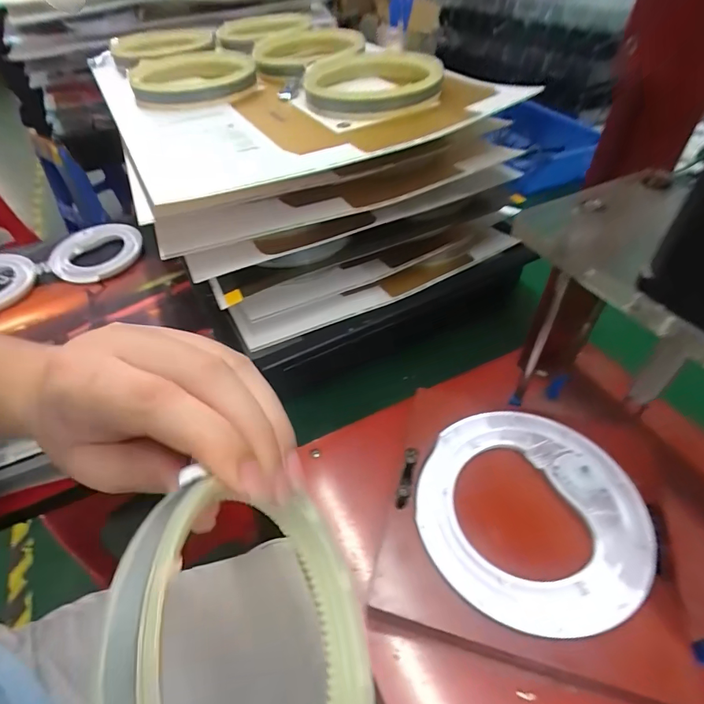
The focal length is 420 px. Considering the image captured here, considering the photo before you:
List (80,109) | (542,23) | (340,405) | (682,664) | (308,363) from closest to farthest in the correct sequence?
(682,664) < (308,363) < (340,405) < (80,109) < (542,23)

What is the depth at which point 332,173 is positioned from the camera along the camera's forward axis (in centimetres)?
29.9

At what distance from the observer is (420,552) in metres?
0.25

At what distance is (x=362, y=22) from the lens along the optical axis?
5.338 ft

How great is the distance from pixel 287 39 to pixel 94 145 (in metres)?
0.46

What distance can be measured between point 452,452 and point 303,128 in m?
0.28

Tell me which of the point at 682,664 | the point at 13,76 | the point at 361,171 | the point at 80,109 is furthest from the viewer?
the point at 13,76

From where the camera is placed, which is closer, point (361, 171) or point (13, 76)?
point (361, 171)

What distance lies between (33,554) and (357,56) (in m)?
1.29

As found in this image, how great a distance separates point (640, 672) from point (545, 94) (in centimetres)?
102.3

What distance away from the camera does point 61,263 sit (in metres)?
0.62

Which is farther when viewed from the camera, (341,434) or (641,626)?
(341,434)

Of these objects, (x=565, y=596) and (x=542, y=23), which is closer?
(x=565, y=596)

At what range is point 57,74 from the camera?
70.9cm

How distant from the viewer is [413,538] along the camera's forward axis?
0.26 meters

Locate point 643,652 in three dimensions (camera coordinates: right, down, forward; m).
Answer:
(0.144, 0.149, 0.208)

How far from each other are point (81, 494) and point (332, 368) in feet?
1.51

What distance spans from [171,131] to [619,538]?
1.554 feet

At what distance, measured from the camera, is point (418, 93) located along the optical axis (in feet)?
1.13

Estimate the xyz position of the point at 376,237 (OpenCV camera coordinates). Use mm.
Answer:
(21, -99, 362)

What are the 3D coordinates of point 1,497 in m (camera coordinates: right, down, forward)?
(-0.448, 0.186, 0.535)

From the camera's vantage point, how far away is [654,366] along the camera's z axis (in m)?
0.19

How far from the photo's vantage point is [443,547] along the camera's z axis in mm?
245
